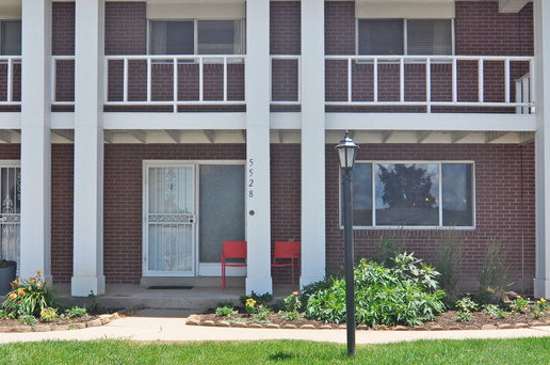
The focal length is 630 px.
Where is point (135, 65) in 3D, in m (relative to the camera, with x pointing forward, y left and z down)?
(11.91, 2.64, -2.21)

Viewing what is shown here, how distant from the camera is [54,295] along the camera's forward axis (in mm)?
9650

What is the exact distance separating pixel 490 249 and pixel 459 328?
91.2 inches

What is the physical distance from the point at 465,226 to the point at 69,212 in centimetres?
733

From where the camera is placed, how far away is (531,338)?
7171mm

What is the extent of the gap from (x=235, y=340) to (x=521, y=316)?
4262mm

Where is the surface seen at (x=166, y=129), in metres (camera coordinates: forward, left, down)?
(10.25, 1.77, -0.86)

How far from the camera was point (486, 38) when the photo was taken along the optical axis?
11.9 m

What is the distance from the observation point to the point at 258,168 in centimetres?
991

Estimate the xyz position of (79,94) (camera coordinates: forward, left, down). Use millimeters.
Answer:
(10059, 3135, -1407)

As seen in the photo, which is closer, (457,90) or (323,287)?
(323,287)

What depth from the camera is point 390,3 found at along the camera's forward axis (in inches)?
467

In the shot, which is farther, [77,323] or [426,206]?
[426,206]

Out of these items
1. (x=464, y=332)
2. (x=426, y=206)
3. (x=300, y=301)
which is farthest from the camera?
(x=426, y=206)

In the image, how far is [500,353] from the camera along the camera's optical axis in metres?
6.37

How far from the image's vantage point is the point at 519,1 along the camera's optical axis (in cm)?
1141

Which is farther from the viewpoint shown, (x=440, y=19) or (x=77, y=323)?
(x=440, y=19)

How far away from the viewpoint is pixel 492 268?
32.8ft

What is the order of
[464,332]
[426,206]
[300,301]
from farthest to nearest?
[426,206]
[300,301]
[464,332]

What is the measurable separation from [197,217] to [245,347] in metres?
5.37

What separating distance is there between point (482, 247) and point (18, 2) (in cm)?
976

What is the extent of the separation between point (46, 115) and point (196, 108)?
2809 millimetres

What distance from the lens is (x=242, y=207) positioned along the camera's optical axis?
1192 cm
